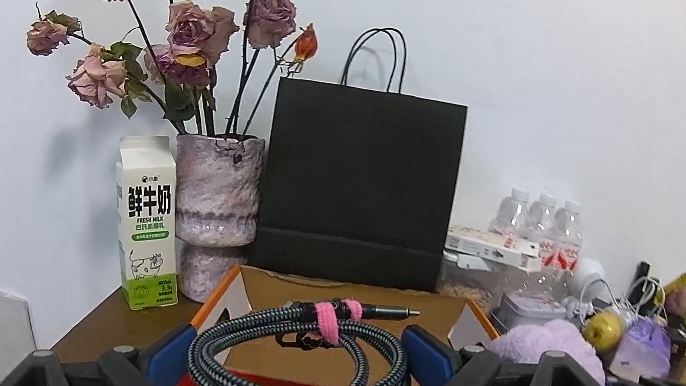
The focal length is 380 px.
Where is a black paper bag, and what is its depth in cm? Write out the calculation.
Position in the image: (360, 184)
Edge pixels: (341, 281), (374, 90)
Span in pixels = √((374 − 341)² + (281 − 90)²) = 194 px
Actual span ≈ 25.7 cm
Distance from the camera = focal length × actual span ÷ span in pixels = 380 × 25.7 ÷ 194 = 50.3 cm
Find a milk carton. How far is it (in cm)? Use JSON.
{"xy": [147, 224], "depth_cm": 46.0}
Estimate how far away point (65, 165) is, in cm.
60.9
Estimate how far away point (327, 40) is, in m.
0.527
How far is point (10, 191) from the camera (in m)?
0.631
